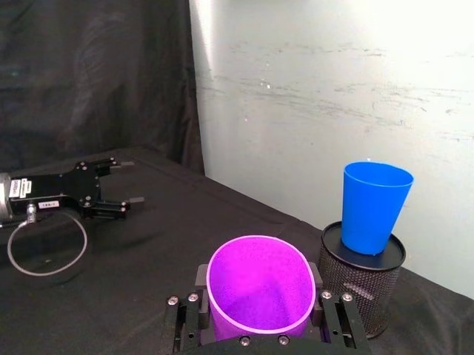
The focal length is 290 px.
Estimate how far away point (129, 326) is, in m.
0.324
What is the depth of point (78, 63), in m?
0.727
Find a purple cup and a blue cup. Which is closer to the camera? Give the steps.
Purple cup: at (259, 277), depth ≈ 16.6 cm
Blue cup: at (375, 186), depth ≈ 26.1 cm
Compare the depths: 16.6 < 26.1
Closer: purple cup
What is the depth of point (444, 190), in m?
0.614
